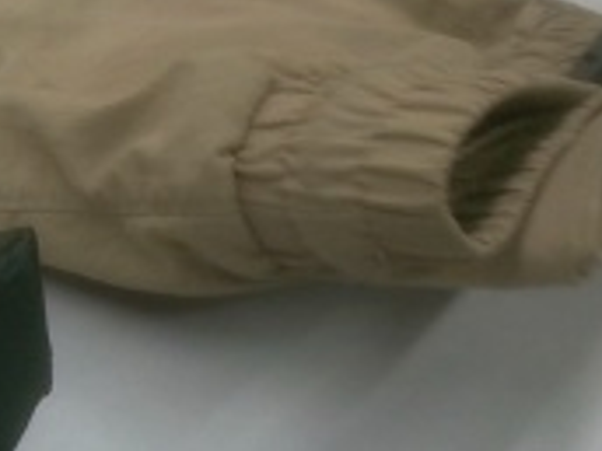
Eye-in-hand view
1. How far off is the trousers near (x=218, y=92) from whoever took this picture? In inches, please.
around 7.0 inches
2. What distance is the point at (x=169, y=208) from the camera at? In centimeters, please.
around 17.7 centimeters
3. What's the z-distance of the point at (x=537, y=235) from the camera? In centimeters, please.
around 15.6 centimeters
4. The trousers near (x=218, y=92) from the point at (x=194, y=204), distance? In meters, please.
around 0.027 meters
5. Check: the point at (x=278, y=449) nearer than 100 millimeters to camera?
no
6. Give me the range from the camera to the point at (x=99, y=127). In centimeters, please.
around 18.8 centimeters
